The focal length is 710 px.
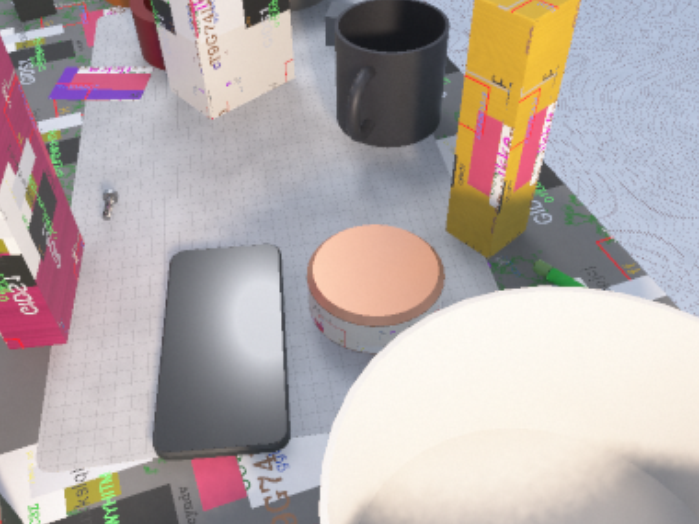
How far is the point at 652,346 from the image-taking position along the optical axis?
324 millimetres

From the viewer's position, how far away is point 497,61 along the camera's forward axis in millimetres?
394

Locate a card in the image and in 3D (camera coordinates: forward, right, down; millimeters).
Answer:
(102, 83), at (647, -229, -164)

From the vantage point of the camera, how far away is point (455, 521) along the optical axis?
1.170 ft

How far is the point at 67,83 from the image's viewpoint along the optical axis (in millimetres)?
648

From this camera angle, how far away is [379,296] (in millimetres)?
419

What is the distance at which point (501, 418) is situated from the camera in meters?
0.39

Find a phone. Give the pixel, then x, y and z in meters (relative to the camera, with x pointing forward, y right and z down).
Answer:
[223, 355], at (0.423, -0.076, 0.057)

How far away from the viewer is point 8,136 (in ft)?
1.25

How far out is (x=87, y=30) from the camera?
0.72 m
